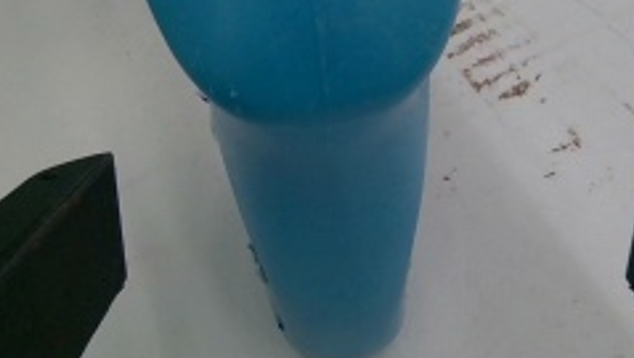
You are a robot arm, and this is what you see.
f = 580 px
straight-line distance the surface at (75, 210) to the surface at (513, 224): 18 centimeters.
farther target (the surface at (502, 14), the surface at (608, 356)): The surface at (502, 14).
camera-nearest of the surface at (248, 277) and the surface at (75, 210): The surface at (75, 210).
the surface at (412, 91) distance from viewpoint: 8 centimeters.
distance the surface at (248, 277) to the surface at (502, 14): 18 centimeters.
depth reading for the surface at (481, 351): 20 centimeters.
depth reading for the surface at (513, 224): 22 centimeters.
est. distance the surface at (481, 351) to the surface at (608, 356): 4 centimeters.
